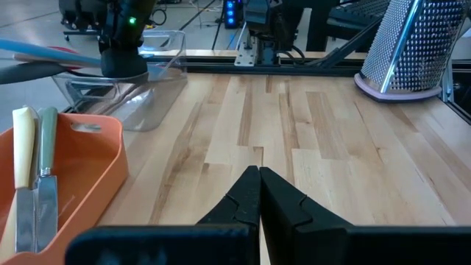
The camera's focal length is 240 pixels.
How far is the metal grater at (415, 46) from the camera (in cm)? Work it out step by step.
Actual size ≈ 15.3 cm
Edge pixels: (377, 30), (449, 61)
Size in the image = √((449 − 377)² + (61 − 30)²) = 78 px
Depth = focal length × actual size / size in the image = 240 × 15.3 / 78 = 47.1 cm
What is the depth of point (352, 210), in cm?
28.6
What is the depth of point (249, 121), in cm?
44.1
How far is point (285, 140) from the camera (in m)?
0.392
